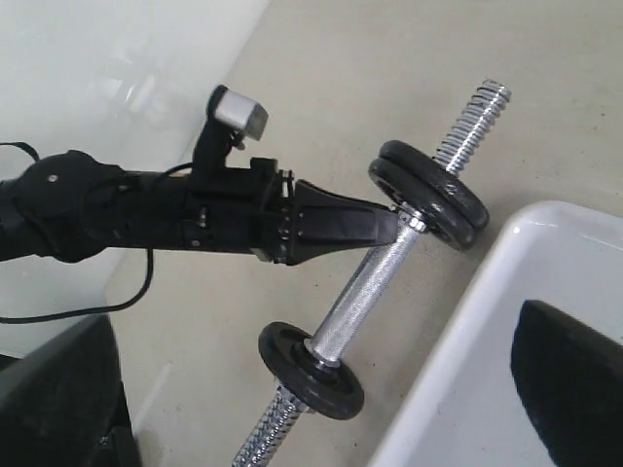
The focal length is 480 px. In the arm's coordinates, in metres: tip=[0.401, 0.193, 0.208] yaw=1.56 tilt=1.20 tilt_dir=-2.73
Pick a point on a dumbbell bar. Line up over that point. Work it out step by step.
Dumbbell bar: at (435, 204)
Where the gripper would land: below the image
Gap right in the image ≈ -0.026 m
Gap up in the image ≈ 0.136 m
Image right, in the arm's axes = (cos(yaw), sin(yaw)) = (cos(1.56), sin(1.56)) = (0.011, 1.000)
Image up, in the arm's axes = (-sin(yaw), cos(yaw)) = (-1.000, 0.011)
Move = gap right × image right + gap up × image up = -0.026 × (0.011, 1.000) + 0.136 × (-1.000, 0.011) = (-0.136, -0.025) m
Goal = tip + move = (0.401, 0.193) + (-0.136, -0.025) = (0.265, 0.168) m
Distance to move = √((-0.136)² + (-0.025)²) = 0.138 m
Lined up to begin with (within 0.02 m)? 0.138 ≥ 0.02, so no
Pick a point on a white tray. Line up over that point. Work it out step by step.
White tray: at (557, 253)
Where the gripper would land: below the image
Gap right in the image ≈ 0.008 m
Gap up in the image ≈ 0.124 m
Image right, in the arm's axes = (cos(yaw), sin(yaw)) = (cos(1.56), sin(1.56)) = (0.011, 1.000)
Image up, in the arm's axes = (-sin(yaw), cos(yaw)) = (-1.000, 0.011)
Move = gap right × image right + gap up × image up = 0.008 × (0.011, 1.000) + 0.124 × (-1.000, 0.011) = (-0.124, 0.009) m
Goal = tip + move = (0.401, 0.193) + (-0.124, 0.009) = (0.277, 0.202) m
Distance to move = √((-0.124)² + 0.009²) = 0.124 m
Lined up to begin with (within 0.02 m)? 0.124 ≥ 0.02, so no
